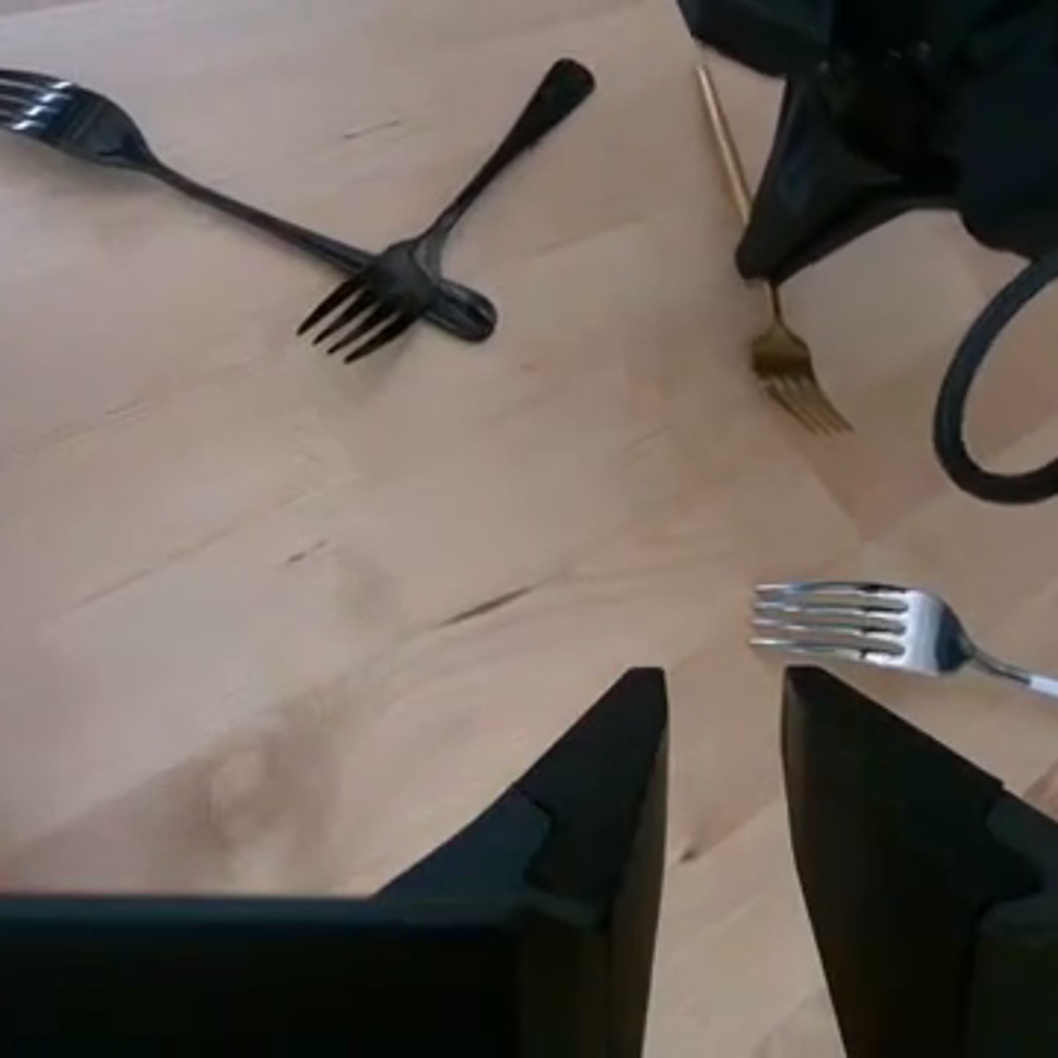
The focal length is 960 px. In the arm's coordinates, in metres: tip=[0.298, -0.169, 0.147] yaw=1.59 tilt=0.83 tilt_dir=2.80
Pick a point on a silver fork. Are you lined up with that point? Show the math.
Silver fork: pixel (974, 653)
Spot straight below the gripper: (449, 842)
Gap right in the image ≈ 0.155 m
Gap up in the image ≈ 0.060 m
Image right, in the arm's axes = (cos(yaw), sin(yaw)) = (cos(1.59), sin(1.59)) = (-0.019, 1.000)
Image up, in the arm's axes = (-sin(yaw), cos(yaw)) = (-1.000, -0.019)
Move = gap right · image right + gap up · image up = 0.155 · (-0.019, 1.000) + 0.060 · (-1.000, -0.019) = (-0.063, 0.154) m
Goal = tip + move = (0.298, -0.169) + (-0.063, 0.154) = (0.235, -0.015) m
Distance to move = √((-0.063)² + 0.154²) = 0.166 m
Lined up (within 0.02 m)? 0.166 ≥ 0.02, so no
